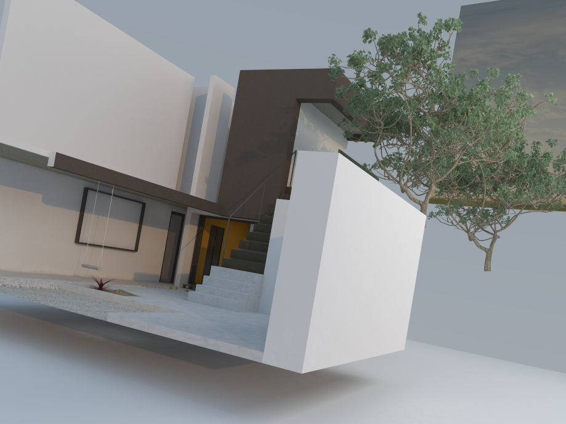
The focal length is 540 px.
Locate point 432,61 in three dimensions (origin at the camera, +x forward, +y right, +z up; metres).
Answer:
(9.69, 2.61, 2.61)

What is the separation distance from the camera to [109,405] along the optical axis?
5490 millimetres

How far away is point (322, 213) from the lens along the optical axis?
5778mm

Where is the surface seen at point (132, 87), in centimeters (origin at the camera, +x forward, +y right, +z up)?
(1350, -366, 300)

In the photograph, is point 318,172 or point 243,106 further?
point 243,106

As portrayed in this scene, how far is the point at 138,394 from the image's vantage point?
6043mm

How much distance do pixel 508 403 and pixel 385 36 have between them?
6.66 m

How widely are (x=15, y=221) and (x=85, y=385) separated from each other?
6.11 metres

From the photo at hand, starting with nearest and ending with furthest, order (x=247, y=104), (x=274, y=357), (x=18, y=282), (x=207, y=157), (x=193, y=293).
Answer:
(x=274, y=357)
(x=18, y=282)
(x=193, y=293)
(x=247, y=104)
(x=207, y=157)

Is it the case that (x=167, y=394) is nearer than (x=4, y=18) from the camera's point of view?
Yes

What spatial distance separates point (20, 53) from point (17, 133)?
1.54 m

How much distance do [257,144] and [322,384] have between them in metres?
7.03

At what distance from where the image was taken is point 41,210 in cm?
1151

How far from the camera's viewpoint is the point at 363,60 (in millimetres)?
9485

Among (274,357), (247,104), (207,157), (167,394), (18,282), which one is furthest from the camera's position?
(207,157)

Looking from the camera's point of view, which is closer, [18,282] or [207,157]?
[18,282]

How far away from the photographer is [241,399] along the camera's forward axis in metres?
6.61

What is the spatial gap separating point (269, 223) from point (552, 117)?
576 inches

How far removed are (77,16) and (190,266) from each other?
6602 millimetres

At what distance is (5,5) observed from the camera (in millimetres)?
10667

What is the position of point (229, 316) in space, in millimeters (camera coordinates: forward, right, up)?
(8901, -887, -1722)

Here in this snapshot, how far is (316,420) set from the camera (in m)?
6.19

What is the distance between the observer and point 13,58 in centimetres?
1073
